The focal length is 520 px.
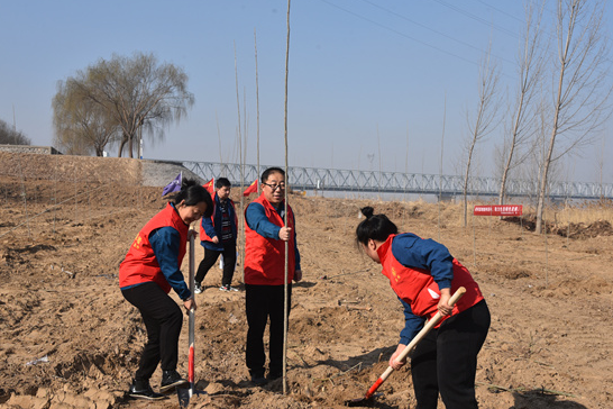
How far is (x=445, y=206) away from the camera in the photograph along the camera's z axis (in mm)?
26448

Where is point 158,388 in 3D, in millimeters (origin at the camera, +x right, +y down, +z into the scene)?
(-1127, 1403, 3958)

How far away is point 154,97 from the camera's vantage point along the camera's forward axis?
1470 inches

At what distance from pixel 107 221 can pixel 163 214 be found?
52.8 ft

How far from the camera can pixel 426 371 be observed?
313 cm

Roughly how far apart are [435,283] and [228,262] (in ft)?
15.2

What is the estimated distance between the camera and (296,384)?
12.8 ft

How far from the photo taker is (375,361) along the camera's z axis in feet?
15.7

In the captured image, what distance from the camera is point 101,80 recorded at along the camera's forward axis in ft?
120

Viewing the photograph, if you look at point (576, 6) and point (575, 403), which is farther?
point (576, 6)

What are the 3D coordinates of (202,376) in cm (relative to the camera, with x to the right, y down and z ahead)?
(-83, 138, 415)

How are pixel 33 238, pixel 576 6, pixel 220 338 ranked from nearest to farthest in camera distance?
pixel 220 338, pixel 33 238, pixel 576 6

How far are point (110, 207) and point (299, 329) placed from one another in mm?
21937

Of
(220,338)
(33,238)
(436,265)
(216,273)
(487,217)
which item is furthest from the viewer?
(487,217)

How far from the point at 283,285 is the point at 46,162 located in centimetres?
3068

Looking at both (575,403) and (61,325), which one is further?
(61,325)

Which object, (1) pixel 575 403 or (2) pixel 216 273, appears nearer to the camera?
(1) pixel 575 403

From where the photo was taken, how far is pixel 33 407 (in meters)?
3.36

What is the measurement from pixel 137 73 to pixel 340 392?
36911 millimetres

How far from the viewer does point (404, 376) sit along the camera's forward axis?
4.26 m

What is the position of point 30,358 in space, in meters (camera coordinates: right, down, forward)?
(-2.42, 1.36, 4.58)

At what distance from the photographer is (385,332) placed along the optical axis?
579 cm

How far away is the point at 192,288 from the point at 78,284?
5.12m
